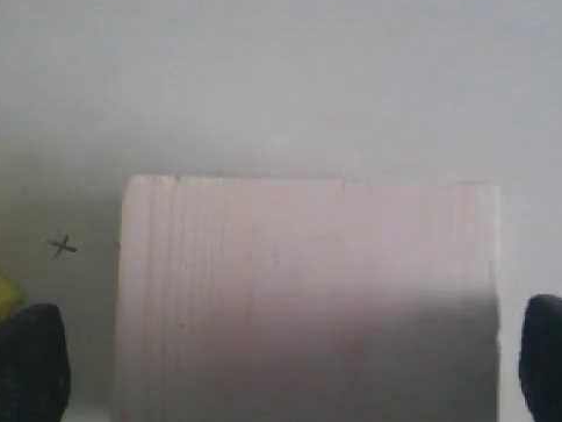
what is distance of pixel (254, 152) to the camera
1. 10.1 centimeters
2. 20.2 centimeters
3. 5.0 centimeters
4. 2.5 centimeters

2. 20.2 centimeters

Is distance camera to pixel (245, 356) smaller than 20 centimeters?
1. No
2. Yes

2. Yes

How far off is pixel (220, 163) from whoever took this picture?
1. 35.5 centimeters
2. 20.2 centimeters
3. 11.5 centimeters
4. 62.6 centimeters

2. 20.2 centimeters

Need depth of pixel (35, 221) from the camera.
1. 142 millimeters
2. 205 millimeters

2. 205 millimeters

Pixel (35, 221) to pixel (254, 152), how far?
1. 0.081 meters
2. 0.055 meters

1. 0.081 meters

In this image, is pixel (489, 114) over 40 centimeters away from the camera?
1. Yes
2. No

2. No

